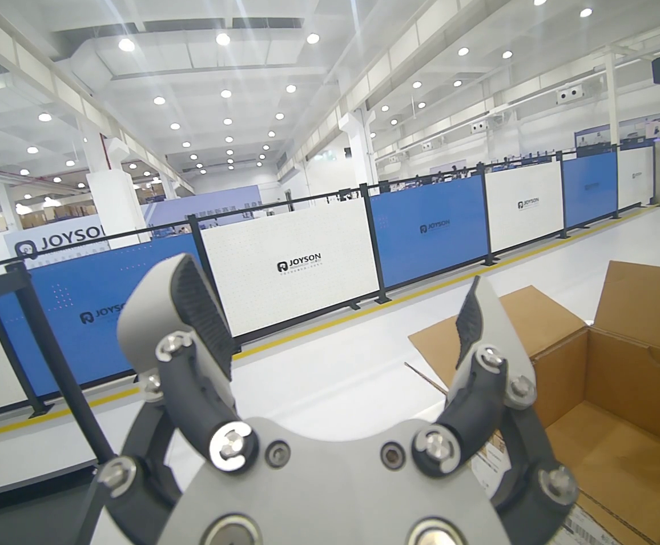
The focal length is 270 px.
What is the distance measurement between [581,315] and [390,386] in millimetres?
1455

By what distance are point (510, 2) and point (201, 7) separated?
599.2 centimetres

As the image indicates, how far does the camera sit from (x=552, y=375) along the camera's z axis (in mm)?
436

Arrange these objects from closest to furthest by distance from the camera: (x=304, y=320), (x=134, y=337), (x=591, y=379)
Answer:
(x=134, y=337)
(x=591, y=379)
(x=304, y=320)

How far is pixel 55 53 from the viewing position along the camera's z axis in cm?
430.5

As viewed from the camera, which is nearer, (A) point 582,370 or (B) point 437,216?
(A) point 582,370

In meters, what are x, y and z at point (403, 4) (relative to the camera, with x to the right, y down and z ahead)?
(1.486, -5.502, 5.100)

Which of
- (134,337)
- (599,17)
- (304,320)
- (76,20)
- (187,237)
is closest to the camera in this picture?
(134,337)

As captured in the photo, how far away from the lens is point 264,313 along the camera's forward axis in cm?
241.4

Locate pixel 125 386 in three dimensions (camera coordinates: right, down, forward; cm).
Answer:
(-162.0, 90.2, 213.1)

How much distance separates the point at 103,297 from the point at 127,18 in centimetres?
517.2

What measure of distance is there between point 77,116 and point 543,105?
1022.7 centimetres

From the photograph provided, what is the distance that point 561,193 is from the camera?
3.20 meters

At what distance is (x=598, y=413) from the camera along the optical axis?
44.1cm

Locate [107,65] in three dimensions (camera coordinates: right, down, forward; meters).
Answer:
(-4.328, -3.983, 4.837)

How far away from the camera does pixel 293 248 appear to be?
2.38 meters

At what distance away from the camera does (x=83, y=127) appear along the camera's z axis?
4.98m

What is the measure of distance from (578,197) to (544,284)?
195.1 centimetres

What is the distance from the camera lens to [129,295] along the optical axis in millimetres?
2036

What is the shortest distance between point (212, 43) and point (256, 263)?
17.836ft

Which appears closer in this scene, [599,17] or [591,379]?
[591,379]

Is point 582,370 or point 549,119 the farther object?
point 549,119

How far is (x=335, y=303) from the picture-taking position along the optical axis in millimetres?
2607
